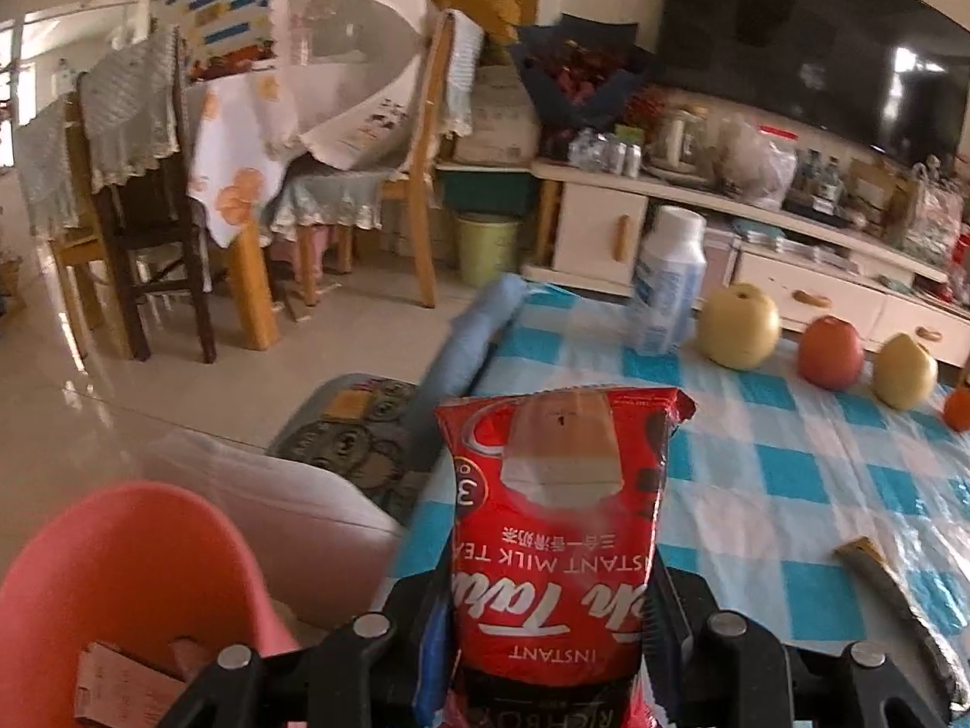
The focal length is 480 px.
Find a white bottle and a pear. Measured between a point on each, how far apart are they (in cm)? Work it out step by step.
White bottle: at (666, 282), depth ≈ 38.4 cm
Pear: at (738, 317), depth ≈ 39.9 cm
Gap across the image ≈ 7.5 cm
Depth gap = 39.9 - 38.4 = 1.5 cm
Straight-line distance = sqrt(gap across the image^2 + depth gap^2) = sqrt(7.5^2 + 1.5^2) = 7.6 cm
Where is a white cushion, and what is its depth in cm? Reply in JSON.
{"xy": [287, 499], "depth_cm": 24.9}
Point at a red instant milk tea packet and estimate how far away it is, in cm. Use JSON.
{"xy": [558, 530], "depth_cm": 9.4}
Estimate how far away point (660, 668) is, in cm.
7.7
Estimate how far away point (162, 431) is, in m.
0.879
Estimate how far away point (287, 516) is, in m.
0.248
